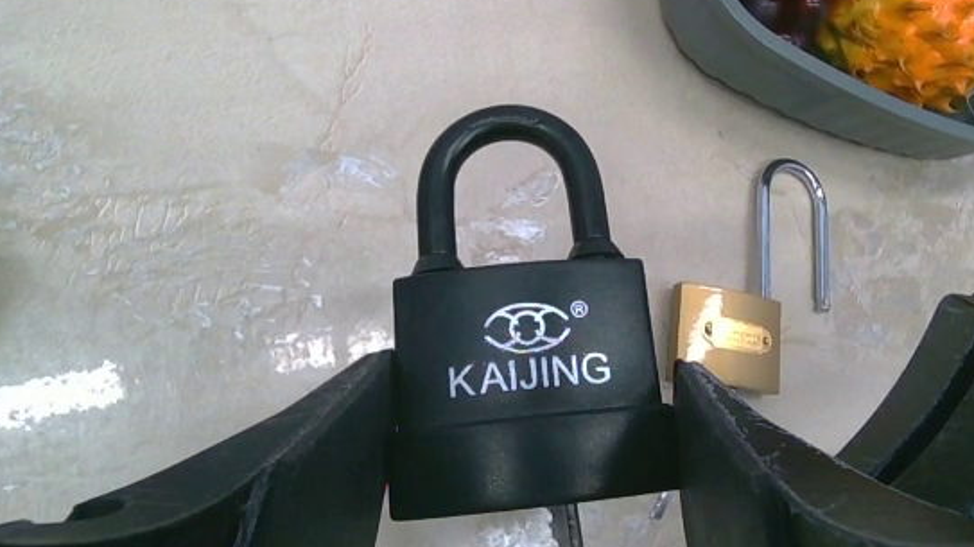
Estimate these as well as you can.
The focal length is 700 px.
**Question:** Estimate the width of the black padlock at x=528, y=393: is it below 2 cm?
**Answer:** no

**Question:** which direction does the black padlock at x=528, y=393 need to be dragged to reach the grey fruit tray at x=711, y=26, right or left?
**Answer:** right

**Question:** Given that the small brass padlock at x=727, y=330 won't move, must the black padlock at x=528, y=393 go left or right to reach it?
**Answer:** right

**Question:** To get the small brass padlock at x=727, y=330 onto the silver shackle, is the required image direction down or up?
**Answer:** up

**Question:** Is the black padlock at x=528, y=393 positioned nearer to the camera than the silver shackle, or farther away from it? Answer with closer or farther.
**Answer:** closer

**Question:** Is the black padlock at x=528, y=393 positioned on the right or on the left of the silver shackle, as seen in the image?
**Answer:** left

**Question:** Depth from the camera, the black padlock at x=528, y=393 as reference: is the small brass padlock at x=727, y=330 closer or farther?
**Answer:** farther

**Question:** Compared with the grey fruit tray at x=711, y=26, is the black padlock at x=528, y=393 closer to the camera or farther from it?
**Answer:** closer

